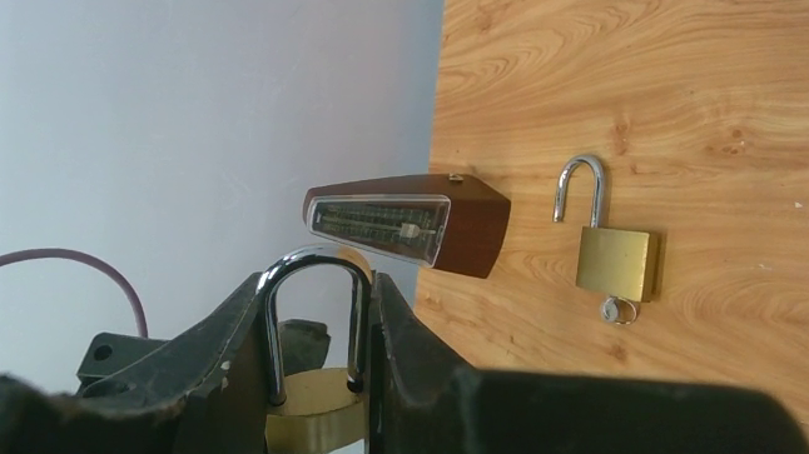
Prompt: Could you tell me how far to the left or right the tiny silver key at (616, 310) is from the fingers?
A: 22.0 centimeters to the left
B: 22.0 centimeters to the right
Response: B

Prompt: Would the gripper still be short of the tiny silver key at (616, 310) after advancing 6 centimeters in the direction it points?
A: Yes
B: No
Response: A

